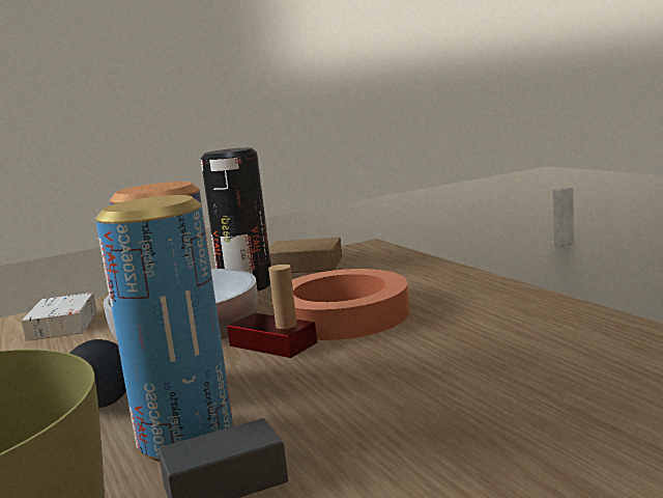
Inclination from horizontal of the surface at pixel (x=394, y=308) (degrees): 90
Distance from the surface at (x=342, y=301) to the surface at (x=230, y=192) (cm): 17.2
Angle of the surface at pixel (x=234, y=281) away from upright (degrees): 4
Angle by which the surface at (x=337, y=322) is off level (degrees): 90
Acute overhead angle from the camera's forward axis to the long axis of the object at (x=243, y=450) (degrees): 68
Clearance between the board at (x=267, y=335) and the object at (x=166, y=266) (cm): 9.2
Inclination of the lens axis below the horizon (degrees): 13
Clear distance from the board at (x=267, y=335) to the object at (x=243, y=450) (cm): 13.1
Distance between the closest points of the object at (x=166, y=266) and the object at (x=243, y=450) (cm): 1.5
